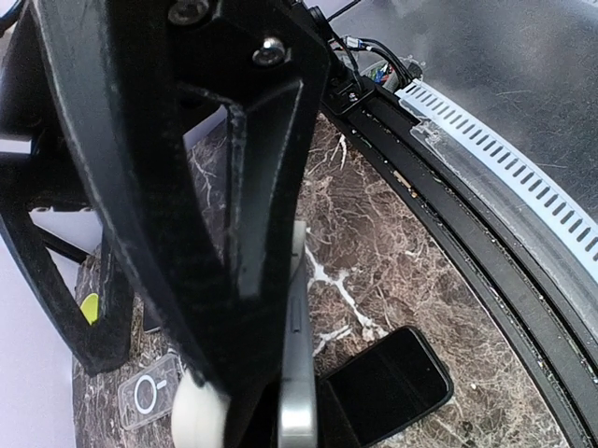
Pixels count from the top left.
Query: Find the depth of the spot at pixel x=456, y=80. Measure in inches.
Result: 13.2 in
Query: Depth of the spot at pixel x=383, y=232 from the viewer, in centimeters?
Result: 30.7 cm
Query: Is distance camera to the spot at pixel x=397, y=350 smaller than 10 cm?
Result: No
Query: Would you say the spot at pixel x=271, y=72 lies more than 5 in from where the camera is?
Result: No
